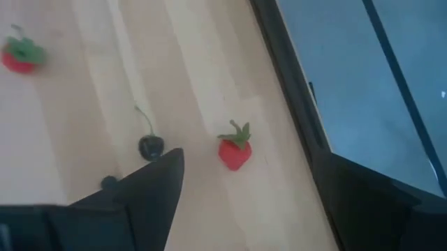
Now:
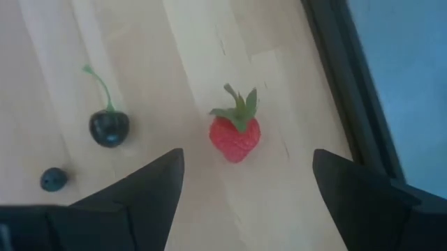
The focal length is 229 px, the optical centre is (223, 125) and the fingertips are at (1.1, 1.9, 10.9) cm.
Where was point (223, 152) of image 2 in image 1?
[226, 163]
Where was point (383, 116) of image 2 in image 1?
[326, 140]
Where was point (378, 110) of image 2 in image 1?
[323, 137]
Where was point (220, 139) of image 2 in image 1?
[225, 154]
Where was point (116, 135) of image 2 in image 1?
[156, 152]
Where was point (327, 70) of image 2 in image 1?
[290, 109]
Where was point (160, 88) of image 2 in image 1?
[184, 121]
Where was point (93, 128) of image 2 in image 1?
[142, 148]
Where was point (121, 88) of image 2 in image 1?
[158, 121]
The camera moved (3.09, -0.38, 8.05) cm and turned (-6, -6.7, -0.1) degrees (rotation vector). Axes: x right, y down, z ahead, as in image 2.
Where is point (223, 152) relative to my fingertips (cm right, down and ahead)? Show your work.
Match in image 1: (226, 163)
Lens distortion: small
Corrected for the turn = (226, 163) rotated by (6, 6.7, 0.1) degrees = (253, 139)
Disparity in x = 253 − 223 = 30 px
Pixels from centre = 253 − 223 = 30 px
Depth = (focal length × move right − pixels from centre × move ahead) ÷ disparity = (229 × 3.09 − 30 × 8.05) ÷ 30 = (707.61 − 241.5) ÷ 30 = 466.11 ÷ 30 = 15.5 cm
Right of the camera = (x − centre x) × depth ÷ focal length = (223 − 223) × 15.5 ÷ 229 = 0.0 cm
Down from the camera = (y − centre y) × depth ÷ focal length = (152 − 125) × 15.5 ÷ 229 = 1.8 cm
Offset = (right, down, depth) − fingertips = (0.0, 1.8, 15.5) − (1.1, 1.9, 10.9) = (-1.1, -0.1, 4.6) cm
Between the fingers? no
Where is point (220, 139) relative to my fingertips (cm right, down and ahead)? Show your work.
Match in image 1: (225, 154)
Lens distortion: small
Corrected for the turn = (225, 154) rotated by (6, 6.7, 0.1) degrees = (252, 130)
Disparity in x = 252 − 220 = 32 px
Pixels from centre = 252 − 223 = 29 px
Depth = (focal length × move right − pixels from centre × move ahead) ÷ disparity = (229 × 3.09 − 29 × 8.05) ÷ 32 = (707.61 − 233.45) ÷ 32 = 474.16 ÷ 32 = 14.8 cm
Right of the camera = (x − centre x) × depth ÷ focal length = (220 − 223) × 14.8 ÷ 229 = -0.2 cm
Down from the camera = (y − centre y) × depth ÷ focal length = (139 − 125) × 14.8 ÷ 229 = 0.9 cm
Offset = (right, down, depth) − fingertips = (-0.2, 0.9, 14.8) − (1.1, 1.9, 10.9) = (-1.3, -1.0, 3.9) cm
Between the fingers? no
